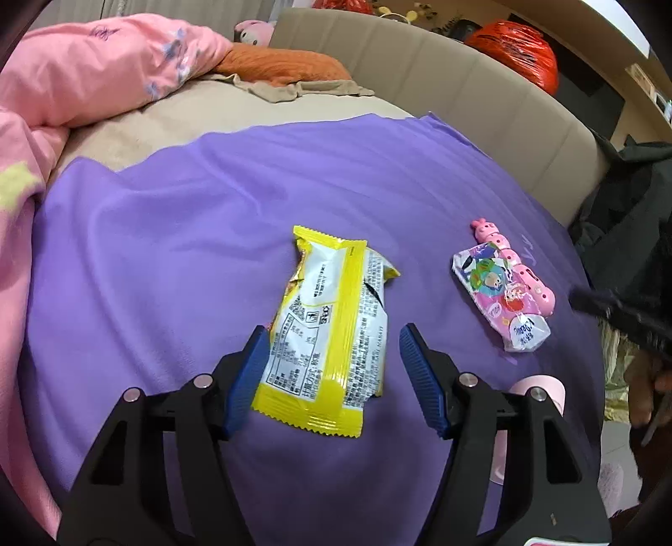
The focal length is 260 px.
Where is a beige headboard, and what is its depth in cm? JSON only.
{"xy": [462, 84], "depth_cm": 56.9}
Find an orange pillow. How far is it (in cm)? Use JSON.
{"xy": [277, 63], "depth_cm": 45.6}
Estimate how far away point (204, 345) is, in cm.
11.0
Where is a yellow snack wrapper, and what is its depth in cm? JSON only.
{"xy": [332, 332], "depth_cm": 12.0}
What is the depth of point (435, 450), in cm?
10.9
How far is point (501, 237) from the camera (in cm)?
25.1
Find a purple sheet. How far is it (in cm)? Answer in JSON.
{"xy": [189, 219], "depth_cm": 15.3}
